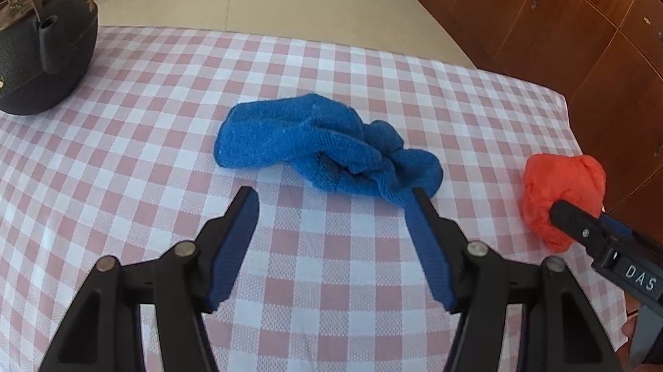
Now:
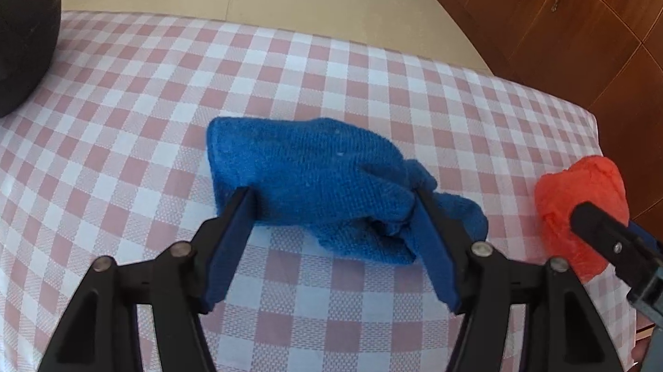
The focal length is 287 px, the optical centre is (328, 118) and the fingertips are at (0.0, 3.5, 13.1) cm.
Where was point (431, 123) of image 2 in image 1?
[401, 100]
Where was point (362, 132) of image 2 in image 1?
[347, 107]
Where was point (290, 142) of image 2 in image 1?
[292, 113]
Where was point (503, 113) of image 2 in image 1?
[465, 92]
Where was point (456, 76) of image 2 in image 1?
[424, 65]
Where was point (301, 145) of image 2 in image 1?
[301, 115]
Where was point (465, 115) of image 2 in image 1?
[431, 93]
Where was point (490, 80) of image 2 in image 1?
[455, 68]
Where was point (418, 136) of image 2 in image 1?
[391, 109]
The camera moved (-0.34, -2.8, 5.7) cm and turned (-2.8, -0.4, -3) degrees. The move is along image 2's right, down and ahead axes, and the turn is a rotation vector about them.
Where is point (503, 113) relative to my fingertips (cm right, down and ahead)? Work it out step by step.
Same point in image 1: (465, 92)
Lens distortion: too large to triangulate
Depth by eye ≈ 20.3 cm
Right of the camera ≈ 14.3 cm
Down from the camera ≈ -0.4 cm
Offset = (right, down, depth) - fingertips = (14.3, -0.4, 20.3) - (0.0, 3.5, 13.1) = (14.3, -3.9, 7.2) cm
If I closed now, would that point be between the fingertips? no
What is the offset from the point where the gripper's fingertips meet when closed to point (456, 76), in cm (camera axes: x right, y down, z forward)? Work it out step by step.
Same point in image 1: (424, 65)
Lens distortion: too large to triangulate
Depth by eye ≈ 22.0 cm
Right of the camera ≈ 10.7 cm
Down from the camera ≈ -3.5 cm
Offset = (right, down, depth) - fingertips = (10.7, -3.5, 22.0) - (0.0, 3.5, 13.1) = (10.7, -7.0, 8.9) cm
If I closed now, would that point be between the fingertips? no
